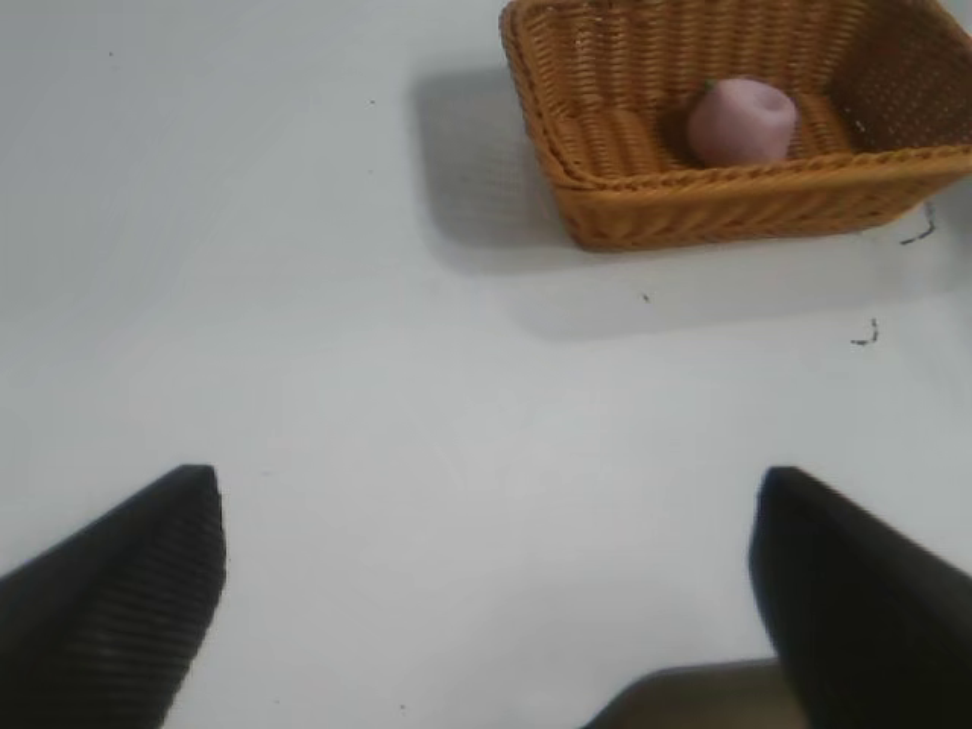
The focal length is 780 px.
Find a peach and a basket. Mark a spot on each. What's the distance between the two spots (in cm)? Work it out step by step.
Peach: pixel (738, 122), depth ≈ 44.1 cm
Basket: pixel (684, 196), depth ≈ 37.1 cm
Difference in the image plane ≈ 7.2 cm
Depth difference = 44.1 - 37.1 = 7.0 cm
Distance = sqrt(difference in the image plane^2 + depth difference^2) = sqrt(7.2^2 + 7.0^2) = 10.0 cm
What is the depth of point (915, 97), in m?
0.456
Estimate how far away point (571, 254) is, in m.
0.437
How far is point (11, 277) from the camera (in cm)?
42.2
